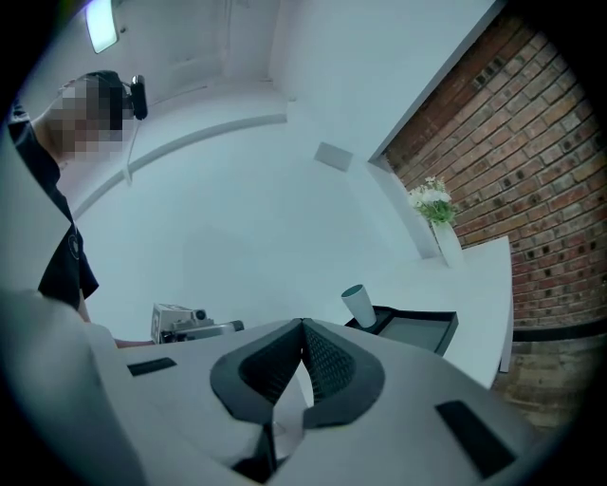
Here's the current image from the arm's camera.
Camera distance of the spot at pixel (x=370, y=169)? 0.728 m
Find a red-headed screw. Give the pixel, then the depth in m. I can't find the red-headed screw in this picture.
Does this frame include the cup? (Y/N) Y
